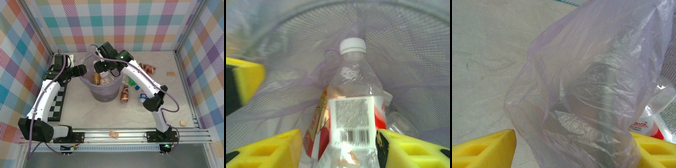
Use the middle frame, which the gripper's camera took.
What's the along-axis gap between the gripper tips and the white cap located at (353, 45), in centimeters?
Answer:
9.7 centimeters
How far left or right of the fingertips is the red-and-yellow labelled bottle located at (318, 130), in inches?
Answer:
Left: 1.4 inches
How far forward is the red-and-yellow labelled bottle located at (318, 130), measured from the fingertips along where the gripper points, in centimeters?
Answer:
11.5 centimeters
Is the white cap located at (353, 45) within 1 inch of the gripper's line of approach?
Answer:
No
